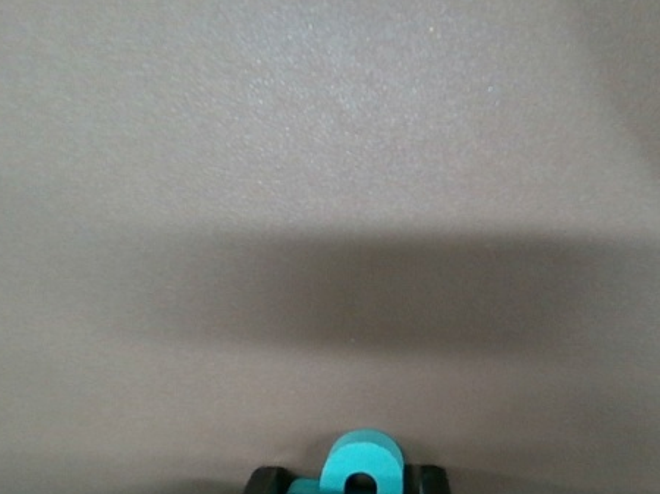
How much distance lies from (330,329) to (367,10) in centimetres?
7.9

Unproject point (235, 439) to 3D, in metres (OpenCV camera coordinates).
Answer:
(-0.026, 0.052, 0.154)

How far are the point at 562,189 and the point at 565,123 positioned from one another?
1.6 centimetres

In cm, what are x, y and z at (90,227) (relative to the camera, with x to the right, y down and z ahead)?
(-6.1, -0.5, 15.3)

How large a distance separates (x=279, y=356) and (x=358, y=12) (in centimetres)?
8.8

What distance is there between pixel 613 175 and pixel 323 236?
7.4 centimetres

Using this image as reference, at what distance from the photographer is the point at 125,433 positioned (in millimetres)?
157

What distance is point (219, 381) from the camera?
6.01 inches

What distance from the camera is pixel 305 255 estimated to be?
14.7cm

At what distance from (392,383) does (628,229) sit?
2.84 inches

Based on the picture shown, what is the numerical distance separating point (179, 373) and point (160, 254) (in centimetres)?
3.2

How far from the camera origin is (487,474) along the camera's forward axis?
0.15 metres

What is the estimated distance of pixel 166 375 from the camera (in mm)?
154

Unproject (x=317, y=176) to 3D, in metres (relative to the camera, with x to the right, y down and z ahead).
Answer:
(-0.003, -0.017, 0.145)

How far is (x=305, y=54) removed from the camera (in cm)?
14.3

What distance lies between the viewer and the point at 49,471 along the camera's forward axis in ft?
0.53

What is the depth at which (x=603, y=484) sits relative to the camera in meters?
0.14

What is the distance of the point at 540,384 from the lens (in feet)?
0.47
